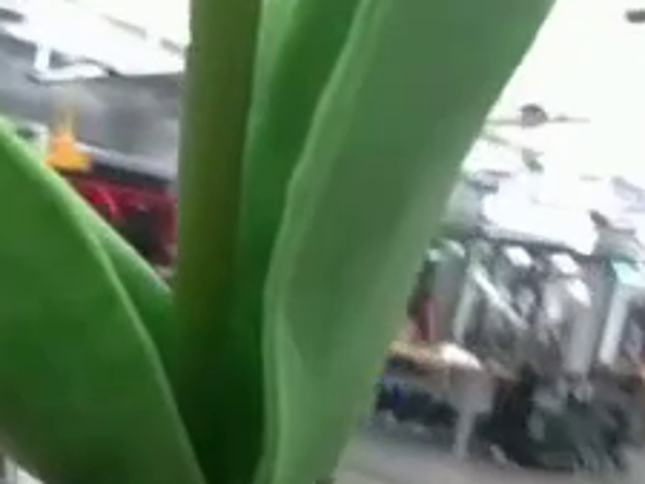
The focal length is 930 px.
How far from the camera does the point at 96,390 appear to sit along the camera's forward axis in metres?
0.074

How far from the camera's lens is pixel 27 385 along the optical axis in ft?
0.236

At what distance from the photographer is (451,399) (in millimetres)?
5882

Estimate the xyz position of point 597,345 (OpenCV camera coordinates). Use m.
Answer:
(1.433, 0.578, 5.510)

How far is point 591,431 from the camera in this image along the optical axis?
5.513m

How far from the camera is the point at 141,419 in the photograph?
7.5 cm

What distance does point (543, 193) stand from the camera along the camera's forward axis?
5455 mm

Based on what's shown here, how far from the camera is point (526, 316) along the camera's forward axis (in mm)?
5661

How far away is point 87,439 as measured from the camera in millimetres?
75

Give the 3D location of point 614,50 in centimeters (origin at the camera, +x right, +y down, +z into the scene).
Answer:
(133.5, -90.5, 498.4)

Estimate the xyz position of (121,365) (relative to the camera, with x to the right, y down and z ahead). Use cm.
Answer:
(-1.6, 1.0, 7.4)

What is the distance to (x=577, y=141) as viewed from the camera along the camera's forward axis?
5.258 meters
